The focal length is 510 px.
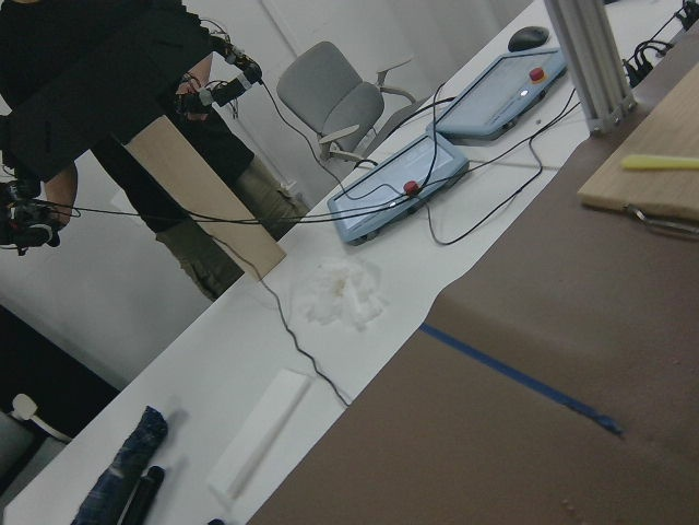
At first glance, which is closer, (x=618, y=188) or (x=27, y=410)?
(x=618, y=188)

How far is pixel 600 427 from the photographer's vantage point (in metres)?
0.41

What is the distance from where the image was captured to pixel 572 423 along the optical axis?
424mm

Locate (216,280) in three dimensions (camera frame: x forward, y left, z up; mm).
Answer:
(1468, 385, -44)

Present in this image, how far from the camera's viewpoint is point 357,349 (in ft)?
2.63

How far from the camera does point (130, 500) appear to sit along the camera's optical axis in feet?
2.61

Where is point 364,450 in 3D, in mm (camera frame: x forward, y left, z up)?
(521, -15, -189)

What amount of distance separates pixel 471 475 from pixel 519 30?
129.1 cm

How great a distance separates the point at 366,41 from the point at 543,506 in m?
2.57

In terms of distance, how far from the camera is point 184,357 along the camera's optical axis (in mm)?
1089

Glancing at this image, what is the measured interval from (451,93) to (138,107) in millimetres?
735

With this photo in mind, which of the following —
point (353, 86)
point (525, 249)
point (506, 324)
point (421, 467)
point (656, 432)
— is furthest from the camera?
point (353, 86)

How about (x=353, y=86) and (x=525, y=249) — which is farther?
(x=353, y=86)

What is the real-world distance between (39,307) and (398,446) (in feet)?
6.62

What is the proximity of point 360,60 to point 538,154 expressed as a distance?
191.0cm

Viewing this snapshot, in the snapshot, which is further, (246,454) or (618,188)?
(246,454)

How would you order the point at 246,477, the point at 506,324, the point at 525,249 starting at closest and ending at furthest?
the point at 506,324 < the point at 525,249 < the point at 246,477

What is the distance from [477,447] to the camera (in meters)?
0.46

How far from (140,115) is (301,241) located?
1.380 ft

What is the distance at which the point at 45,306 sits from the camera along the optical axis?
2058 mm

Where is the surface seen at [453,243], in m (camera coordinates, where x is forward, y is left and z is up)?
(0.855, -0.175, 0.037)

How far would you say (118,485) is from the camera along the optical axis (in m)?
0.84

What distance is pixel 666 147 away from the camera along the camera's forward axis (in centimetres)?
56.6
